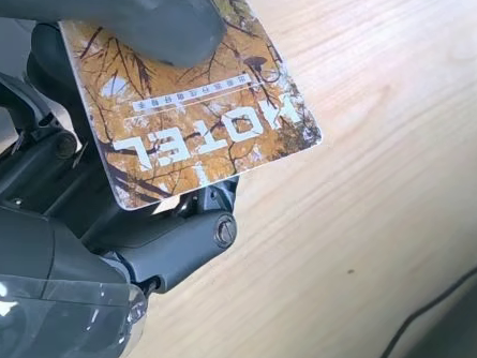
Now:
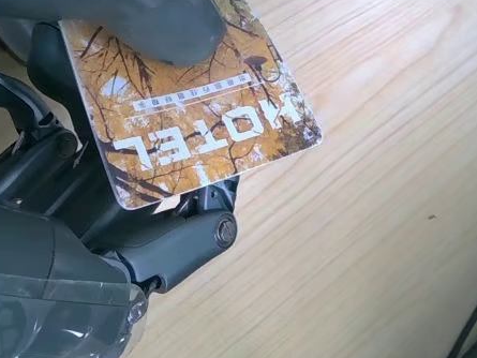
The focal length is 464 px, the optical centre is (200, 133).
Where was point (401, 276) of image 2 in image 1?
[317, 325]
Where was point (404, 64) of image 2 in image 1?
[333, 139]
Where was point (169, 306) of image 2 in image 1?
out of view
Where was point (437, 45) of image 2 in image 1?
[364, 121]
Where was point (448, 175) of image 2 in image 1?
[366, 235]
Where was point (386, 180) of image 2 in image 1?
[309, 241]
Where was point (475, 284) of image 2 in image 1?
[384, 330]
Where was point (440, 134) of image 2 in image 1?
[361, 199]
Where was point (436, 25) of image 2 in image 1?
[365, 103]
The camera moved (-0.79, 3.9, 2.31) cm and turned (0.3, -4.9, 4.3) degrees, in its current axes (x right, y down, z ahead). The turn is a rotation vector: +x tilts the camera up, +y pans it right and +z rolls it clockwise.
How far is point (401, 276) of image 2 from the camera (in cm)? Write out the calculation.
Match in image 1: (317, 325)
Lens distortion: small
Corrected for the turn = (317, 325) rotated by (-0.3, 4.9, -4.3) degrees = (375, 322)
Parallax in y = 322 - 276 = 46 px
Pixels from centre = 322 - 133 = 189 px
Depth = (focal length × move down - pixels from centre × move ahead) / parallax = (464 × 3.9 - 189 × 2.31) / 46 = (1809.6 - 436.59) / 46 = 1373.01 / 46 = 29.8 cm
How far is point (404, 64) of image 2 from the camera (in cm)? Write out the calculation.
Match in image 1: (333, 139)
Lens distortion: small
Corrected for the turn = (333, 139) rotated by (-0.3, 4.9, -4.3) degrees = (377, 130)
Parallax in y = 130 - 64 = 66 px
Pixels from centre = 130 - 133 = -3 px
Depth = (focal length × move down - pixels from centre × move ahead) / parallax = (464 × 3.9 - (-3) × 2.31) / 66 = (1809.6 - (-6.93)) / 66 = 1816.53 / 66 = 27.5 cm
